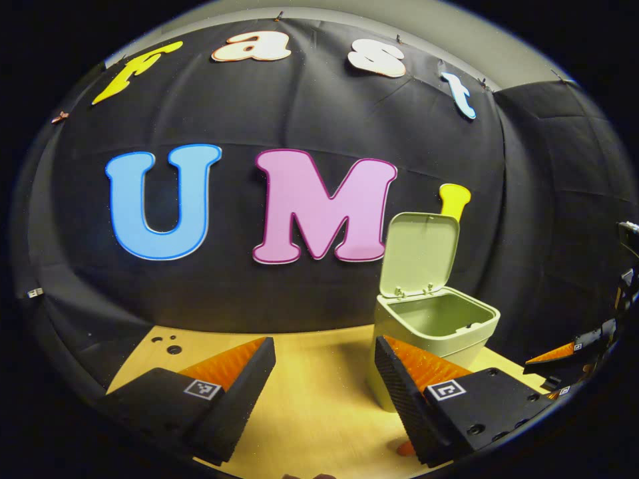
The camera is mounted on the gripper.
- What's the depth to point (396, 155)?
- Roughly 53.2 cm.
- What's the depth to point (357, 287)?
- Roughly 61.2 cm.
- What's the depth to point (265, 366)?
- Roughly 11.7 cm.
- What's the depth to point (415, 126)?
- Roughly 52.3 cm.
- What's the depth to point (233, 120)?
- Roughly 39.8 cm.
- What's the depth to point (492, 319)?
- Roughly 26.6 cm.
